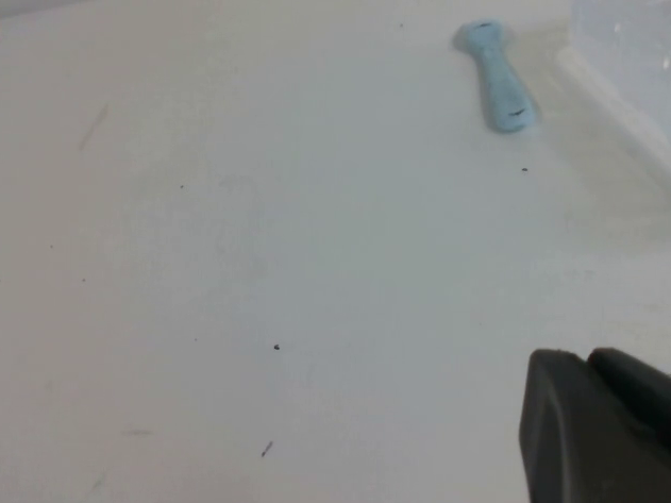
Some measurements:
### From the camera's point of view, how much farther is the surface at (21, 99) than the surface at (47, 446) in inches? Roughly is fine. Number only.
12

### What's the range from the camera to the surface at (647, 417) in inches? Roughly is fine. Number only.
4

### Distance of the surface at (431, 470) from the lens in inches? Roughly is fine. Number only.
10

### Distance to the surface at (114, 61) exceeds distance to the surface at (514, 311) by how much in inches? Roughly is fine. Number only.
13

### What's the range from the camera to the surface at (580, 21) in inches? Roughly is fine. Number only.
18

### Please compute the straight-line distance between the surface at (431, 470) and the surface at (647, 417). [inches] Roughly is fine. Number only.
6

